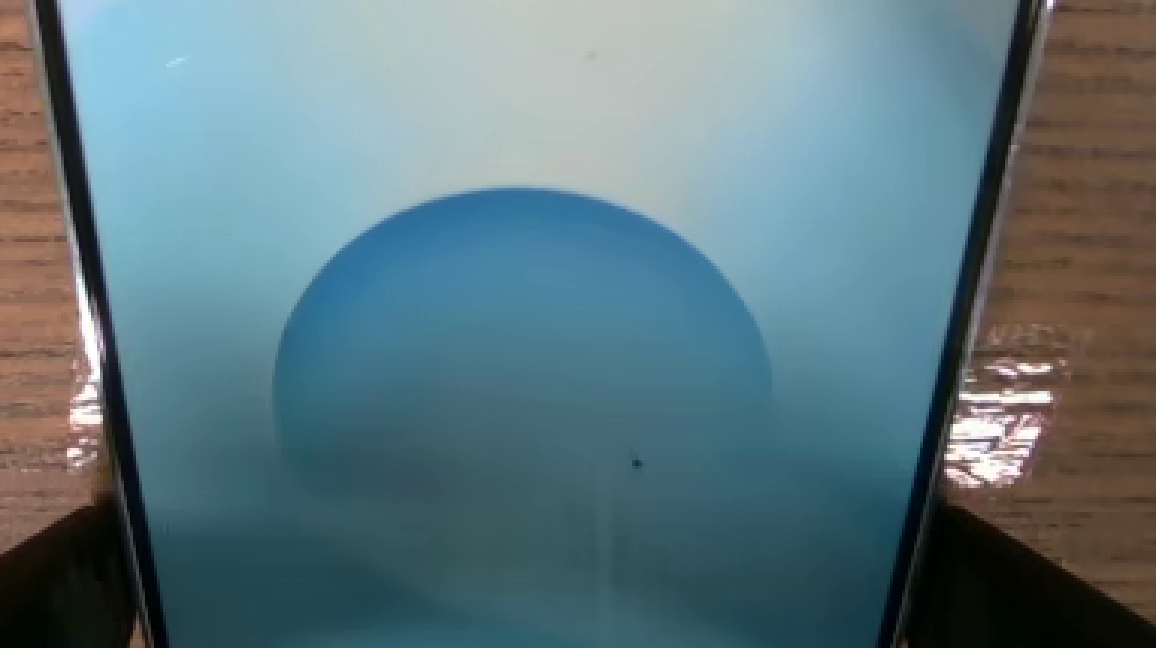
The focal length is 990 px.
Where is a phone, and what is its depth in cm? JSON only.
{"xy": [540, 83], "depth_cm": 6.9}
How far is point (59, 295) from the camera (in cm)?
8.7
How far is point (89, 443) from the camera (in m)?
0.093
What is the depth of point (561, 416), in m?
0.080
